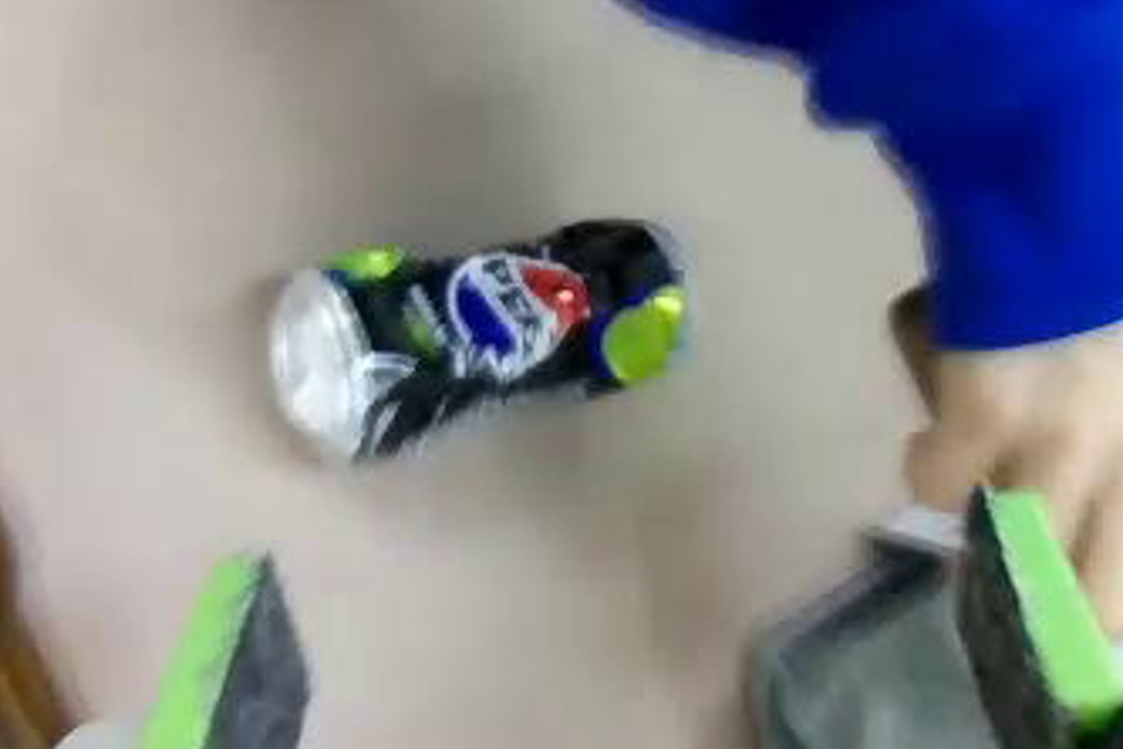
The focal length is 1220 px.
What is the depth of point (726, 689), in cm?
43.7
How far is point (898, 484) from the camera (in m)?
0.514
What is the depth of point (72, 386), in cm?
33.0
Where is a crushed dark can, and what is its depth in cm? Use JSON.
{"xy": [392, 342], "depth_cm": 33.8}
